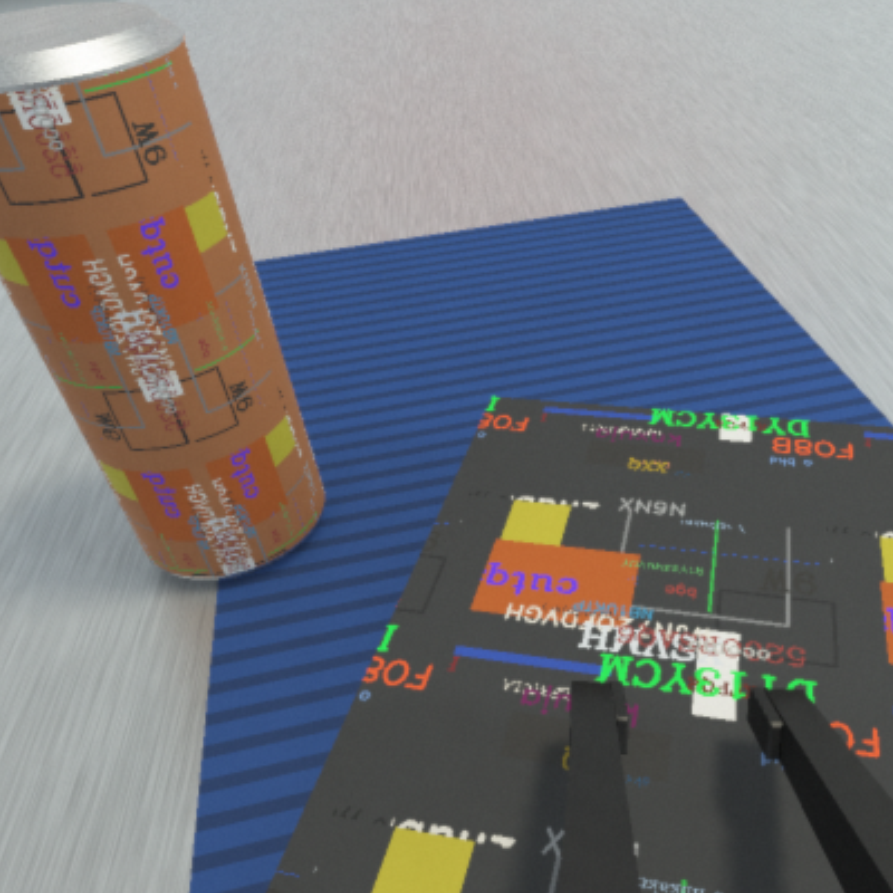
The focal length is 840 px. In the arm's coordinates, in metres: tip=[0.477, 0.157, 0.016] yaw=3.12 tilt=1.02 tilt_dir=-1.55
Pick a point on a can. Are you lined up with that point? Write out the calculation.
Can: pixel (126, 269)
Where the gripper would land if lowered vertically: (680, 742)
Error right in the picture ~ -0.111 m
Error up in the picture ~ 0.069 m
Picture right, in the arm's axes = (cos(yaw), sin(yaw)) = (cos(3.12), sin(3.12)) = (-1.000, 0.022)
Picture up, in the arm's axes = (-sin(yaw), cos(yaw)) = (-0.022, -1.000)
Move = error right * picture right + error up * picture up = -0.111 * (-1.000, 0.022) + 0.069 * (-0.022, -1.000) = (0.109, -0.071) m
Goal = tip + move = (0.477, 0.157) + (0.109, -0.071) = (0.586, 0.086) m
Distance to move = sqrt(0.109**2 + (-0.071)**2) = 0.130 m
Lined up (within 0.02 m)? 0.130 >= 0.02, so no
